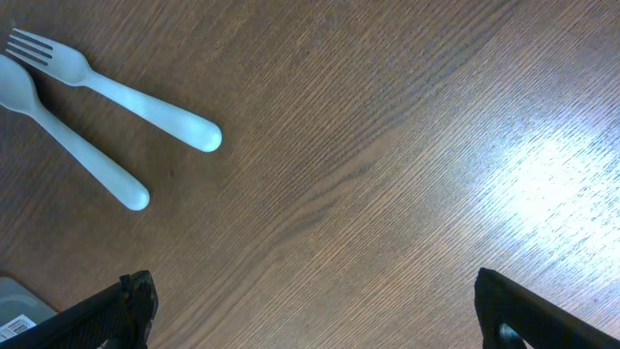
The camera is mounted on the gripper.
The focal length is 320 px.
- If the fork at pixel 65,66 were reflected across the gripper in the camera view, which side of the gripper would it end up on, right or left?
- Right.
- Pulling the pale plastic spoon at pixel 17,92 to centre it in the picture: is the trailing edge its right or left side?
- Left.
